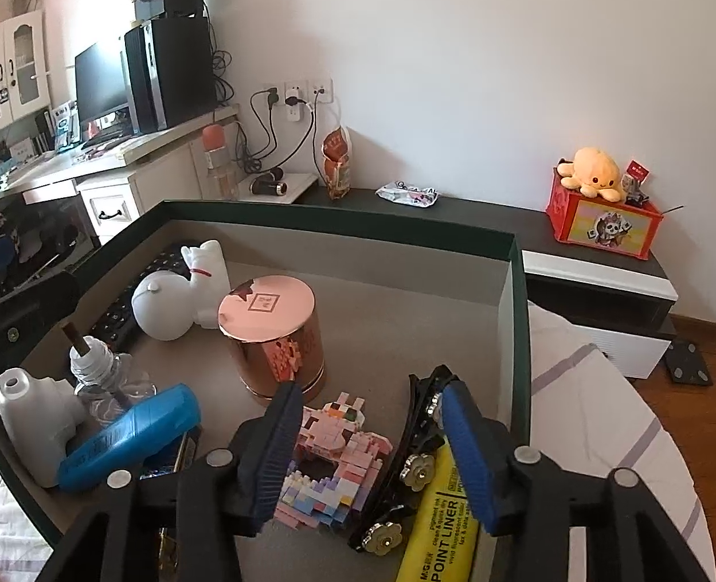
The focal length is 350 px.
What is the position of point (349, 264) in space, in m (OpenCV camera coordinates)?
(-0.006, -0.018, 0.242)

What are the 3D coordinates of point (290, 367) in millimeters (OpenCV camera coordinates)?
(-30, 34, 155)

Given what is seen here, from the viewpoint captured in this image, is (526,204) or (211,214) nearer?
(211,214)

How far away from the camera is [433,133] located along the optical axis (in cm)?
102.1

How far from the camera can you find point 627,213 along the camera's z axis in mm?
761

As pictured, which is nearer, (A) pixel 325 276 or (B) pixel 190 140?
(A) pixel 325 276

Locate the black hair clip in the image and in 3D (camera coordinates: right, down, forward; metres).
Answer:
(411, 460), at (0.021, 0.066, 0.126)

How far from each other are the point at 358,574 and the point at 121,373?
0.142 m

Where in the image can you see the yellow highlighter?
(434,557)

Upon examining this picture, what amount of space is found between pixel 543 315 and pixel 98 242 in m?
2.486

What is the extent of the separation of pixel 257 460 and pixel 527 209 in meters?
1.179

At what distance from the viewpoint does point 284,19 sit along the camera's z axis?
0.888 metres

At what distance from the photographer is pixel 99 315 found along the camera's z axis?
0.214 m

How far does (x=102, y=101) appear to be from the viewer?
1057 millimetres

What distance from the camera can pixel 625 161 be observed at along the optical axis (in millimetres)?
848

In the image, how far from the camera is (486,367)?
18.3 centimetres

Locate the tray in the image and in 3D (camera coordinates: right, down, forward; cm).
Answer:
(517, 322), at (7.4, 1.4, 15.1)

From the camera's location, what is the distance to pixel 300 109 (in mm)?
1072

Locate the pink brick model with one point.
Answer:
[328, 460]

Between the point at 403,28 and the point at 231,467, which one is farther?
the point at 403,28

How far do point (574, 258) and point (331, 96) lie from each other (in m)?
0.890
